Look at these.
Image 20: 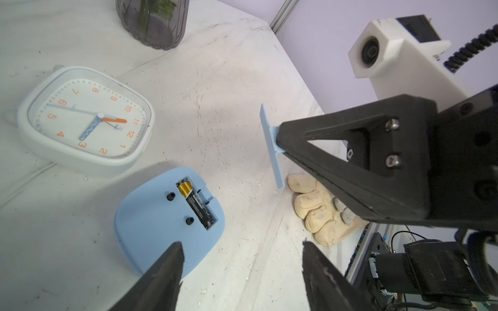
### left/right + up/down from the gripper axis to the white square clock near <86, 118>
6.0 inches left and 1.6 inches up.

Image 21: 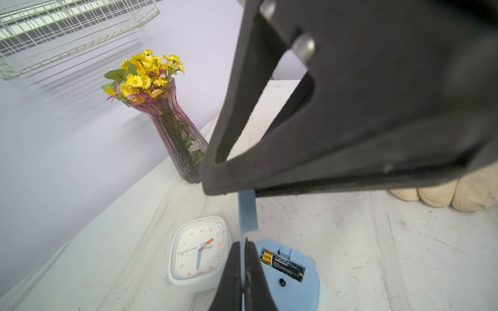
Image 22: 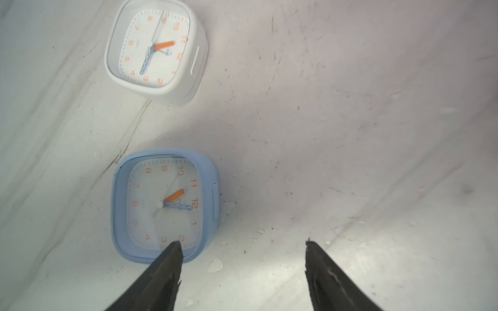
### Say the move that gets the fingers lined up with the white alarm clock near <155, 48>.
The move is 3.6 inches left and 3.8 inches up.

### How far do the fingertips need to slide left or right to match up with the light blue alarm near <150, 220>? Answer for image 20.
Around 3.3 inches left.

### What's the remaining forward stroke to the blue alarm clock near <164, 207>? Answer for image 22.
The blue alarm clock near <164, 207> is 2.3 inches ahead.

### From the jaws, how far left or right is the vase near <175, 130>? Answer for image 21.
Should be 5.7 inches left.

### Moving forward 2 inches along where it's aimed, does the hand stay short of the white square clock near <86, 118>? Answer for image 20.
yep

